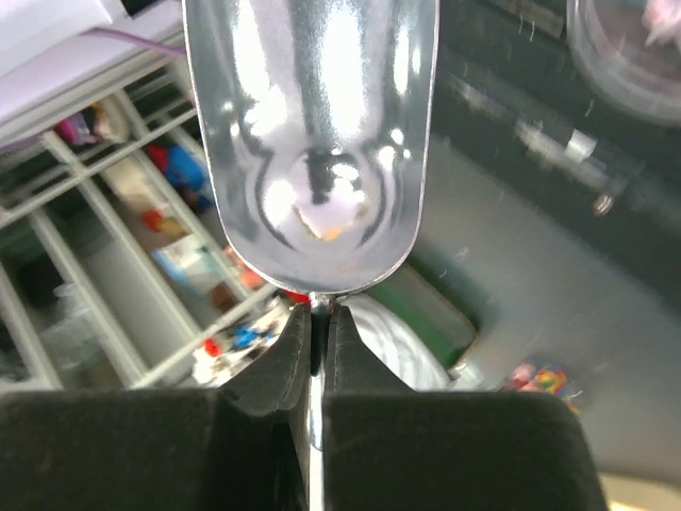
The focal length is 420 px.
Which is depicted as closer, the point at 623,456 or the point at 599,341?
the point at 599,341

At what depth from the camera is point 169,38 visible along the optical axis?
717 mm

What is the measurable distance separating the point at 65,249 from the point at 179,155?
2.745ft

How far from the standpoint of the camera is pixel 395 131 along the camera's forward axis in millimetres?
118

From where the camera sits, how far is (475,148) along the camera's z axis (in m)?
0.34

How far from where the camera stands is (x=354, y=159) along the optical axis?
121 mm

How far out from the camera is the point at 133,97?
8.232 ft

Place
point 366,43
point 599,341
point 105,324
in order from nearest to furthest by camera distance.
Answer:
point 366,43 < point 599,341 < point 105,324

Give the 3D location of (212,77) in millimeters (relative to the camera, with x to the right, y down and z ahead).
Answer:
(-35, -48, 110)

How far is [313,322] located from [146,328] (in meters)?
2.25

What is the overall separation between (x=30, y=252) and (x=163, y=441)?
2.97m

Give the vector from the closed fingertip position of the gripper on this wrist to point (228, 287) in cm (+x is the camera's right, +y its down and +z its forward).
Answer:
(-59.6, 13.8, 203.6)

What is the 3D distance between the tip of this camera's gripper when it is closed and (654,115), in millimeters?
210

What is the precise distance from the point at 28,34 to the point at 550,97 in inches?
15.86

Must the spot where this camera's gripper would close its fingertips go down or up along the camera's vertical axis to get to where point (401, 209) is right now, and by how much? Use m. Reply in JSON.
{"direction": "up", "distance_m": 0.034}

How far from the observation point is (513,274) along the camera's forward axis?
411mm

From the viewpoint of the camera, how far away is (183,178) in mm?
2521

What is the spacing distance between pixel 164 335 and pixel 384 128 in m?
2.20

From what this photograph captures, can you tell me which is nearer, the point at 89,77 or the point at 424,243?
the point at 424,243

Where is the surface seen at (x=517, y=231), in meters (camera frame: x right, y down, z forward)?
(0.153, -0.023, 0.365)

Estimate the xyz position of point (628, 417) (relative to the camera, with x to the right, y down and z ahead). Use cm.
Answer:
(28.0, 15.7, 40.5)

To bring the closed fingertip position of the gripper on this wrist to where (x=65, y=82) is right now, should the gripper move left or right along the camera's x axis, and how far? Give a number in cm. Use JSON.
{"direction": "left", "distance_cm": 42.9}

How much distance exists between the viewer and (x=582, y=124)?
0.847 feet

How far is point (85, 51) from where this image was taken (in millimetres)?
636

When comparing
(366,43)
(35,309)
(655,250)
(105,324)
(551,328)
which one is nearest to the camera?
(366,43)

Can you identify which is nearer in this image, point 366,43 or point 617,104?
point 366,43

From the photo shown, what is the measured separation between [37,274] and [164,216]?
75.8 centimetres
